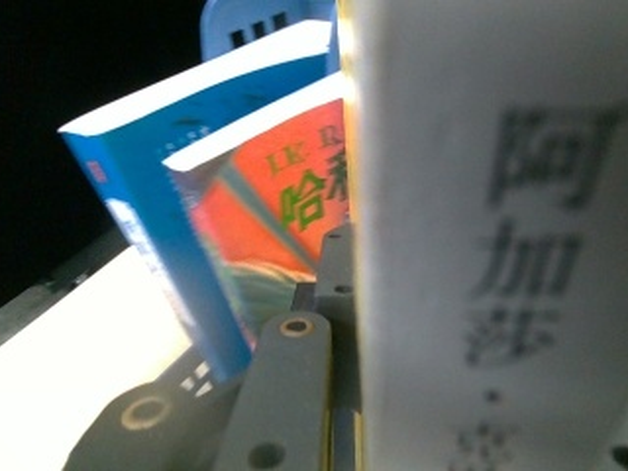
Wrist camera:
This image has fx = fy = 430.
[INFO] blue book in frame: yes
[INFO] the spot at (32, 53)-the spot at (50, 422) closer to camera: the spot at (50, 422)
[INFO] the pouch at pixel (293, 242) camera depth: not visible
